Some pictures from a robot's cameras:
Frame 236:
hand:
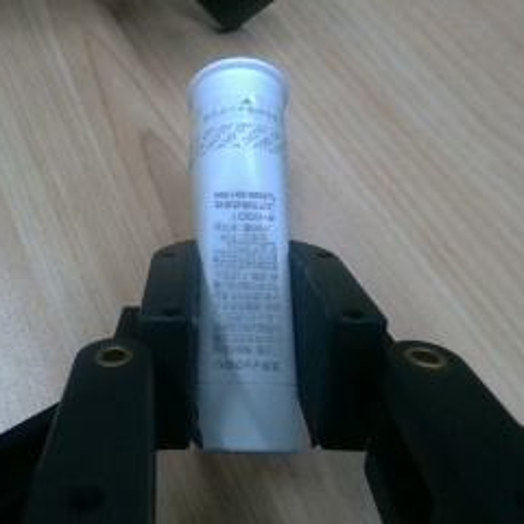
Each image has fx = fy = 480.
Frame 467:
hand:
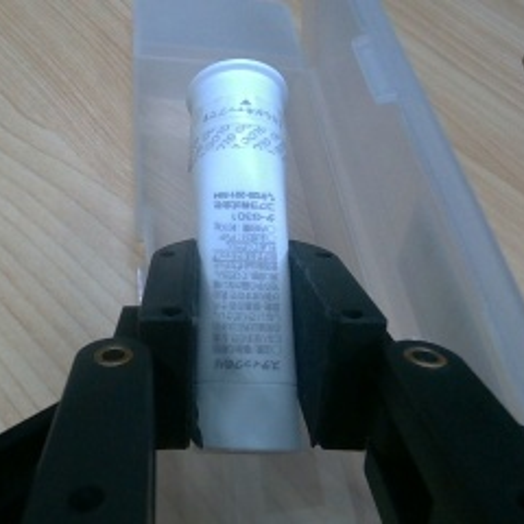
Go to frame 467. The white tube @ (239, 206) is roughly 1.8cm across.
